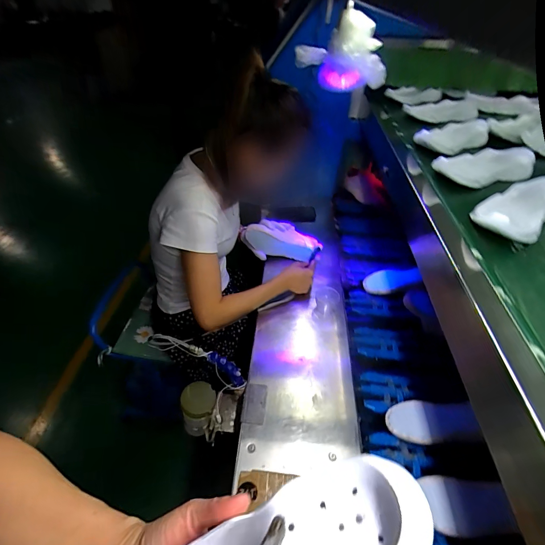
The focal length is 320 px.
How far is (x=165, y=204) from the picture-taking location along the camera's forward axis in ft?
2.418

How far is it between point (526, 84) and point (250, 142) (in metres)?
0.944

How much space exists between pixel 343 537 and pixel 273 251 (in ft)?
2.642

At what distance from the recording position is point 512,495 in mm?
591

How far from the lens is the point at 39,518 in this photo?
0.876ft

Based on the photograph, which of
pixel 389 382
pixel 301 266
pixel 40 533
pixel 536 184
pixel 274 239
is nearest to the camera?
pixel 40 533

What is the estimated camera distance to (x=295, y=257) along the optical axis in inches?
38.27

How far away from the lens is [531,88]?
3.435 feet

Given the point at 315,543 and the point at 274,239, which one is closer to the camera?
the point at 315,543

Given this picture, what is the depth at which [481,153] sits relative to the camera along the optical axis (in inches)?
26.94

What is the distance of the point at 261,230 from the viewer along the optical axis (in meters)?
0.962

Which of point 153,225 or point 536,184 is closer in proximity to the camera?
point 536,184

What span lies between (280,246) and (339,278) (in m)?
0.220

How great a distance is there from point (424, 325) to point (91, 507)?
31.79 inches

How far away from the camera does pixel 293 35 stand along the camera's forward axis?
1.007 metres

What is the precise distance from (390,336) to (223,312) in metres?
0.437

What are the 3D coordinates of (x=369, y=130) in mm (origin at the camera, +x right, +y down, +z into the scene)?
(340, -502, 1151)

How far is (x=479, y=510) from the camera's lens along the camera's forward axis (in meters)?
0.527

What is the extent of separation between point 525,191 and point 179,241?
66.1cm

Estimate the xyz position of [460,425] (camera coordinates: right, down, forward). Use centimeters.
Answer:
(37.1, 30.2, 64.4)

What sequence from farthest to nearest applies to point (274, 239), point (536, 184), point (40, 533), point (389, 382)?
point (274, 239) → point (389, 382) → point (536, 184) → point (40, 533)

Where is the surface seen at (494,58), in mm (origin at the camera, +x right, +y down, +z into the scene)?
(689, -665, 1018)

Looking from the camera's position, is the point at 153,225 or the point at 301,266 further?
the point at 301,266
